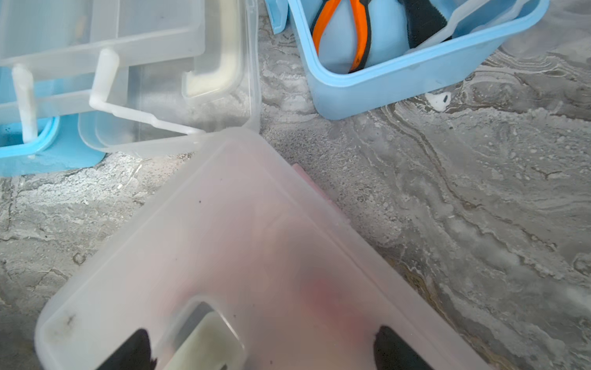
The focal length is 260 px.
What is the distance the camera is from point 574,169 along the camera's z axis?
0.232 meters

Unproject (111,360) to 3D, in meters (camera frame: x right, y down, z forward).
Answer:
(-0.054, 0.048, 0.069)

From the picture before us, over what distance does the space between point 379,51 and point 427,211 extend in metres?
0.142

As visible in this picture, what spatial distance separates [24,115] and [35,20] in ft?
0.183

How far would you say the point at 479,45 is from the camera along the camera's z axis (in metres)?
0.193

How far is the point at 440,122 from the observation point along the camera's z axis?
243 millimetres

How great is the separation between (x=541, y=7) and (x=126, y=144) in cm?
31.0

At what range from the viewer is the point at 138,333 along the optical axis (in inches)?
3.23

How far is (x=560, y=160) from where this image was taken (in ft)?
0.766

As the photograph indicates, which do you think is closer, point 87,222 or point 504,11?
point 504,11

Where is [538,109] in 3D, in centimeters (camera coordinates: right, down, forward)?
(19.7, -5.7, 24.3)

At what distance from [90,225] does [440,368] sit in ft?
0.947

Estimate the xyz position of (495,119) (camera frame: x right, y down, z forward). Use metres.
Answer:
(0.164, -0.050, 0.242)

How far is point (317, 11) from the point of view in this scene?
27.2 centimetres

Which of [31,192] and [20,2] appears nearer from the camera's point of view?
[20,2]

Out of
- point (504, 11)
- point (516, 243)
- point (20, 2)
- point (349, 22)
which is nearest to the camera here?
point (20, 2)

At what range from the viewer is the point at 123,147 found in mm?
221

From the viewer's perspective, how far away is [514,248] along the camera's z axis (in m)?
0.219

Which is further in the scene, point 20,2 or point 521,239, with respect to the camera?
point 521,239

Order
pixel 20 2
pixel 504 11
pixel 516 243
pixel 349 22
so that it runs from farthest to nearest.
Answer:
pixel 349 22 > pixel 516 243 > pixel 504 11 > pixel 20 2

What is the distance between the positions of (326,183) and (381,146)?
0.056 metres

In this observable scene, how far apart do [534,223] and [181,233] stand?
258 millimetres

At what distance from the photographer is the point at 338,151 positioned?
0.239 meters
